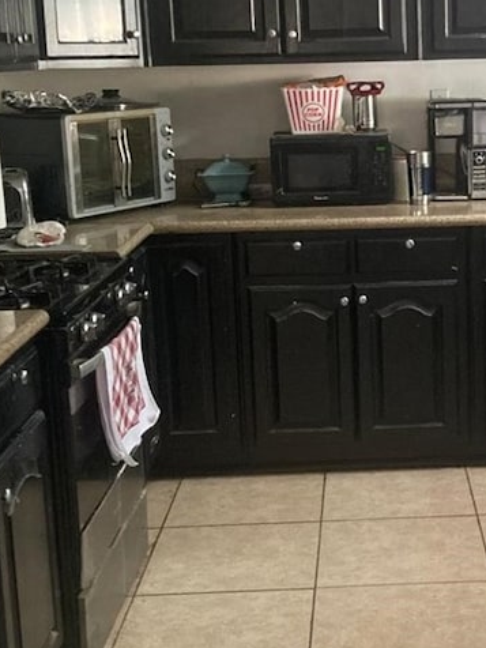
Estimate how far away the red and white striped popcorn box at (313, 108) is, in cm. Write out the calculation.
Opposite edges: (282, 95), (344, 95)
Actual size ~ 22.1 cm
Size in pixels = 344 - 282 = 62 px
Focal length ~ 1240 px
Distance = focal length * actual size / size in pixels = 1240 * 22.1 / 62 = 442.0 cm
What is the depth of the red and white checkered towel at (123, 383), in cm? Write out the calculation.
Opposite edges: (106, 345), (133, 465)
Actual size ~ 32.1 cm
Size in pixels = sqrt((133 - 106)**2 + (465 - 345)**2) = 123 px
Distance = focal length * actual size / size in pixels = 1240 * 32.1 / 123 = 323.6 cm
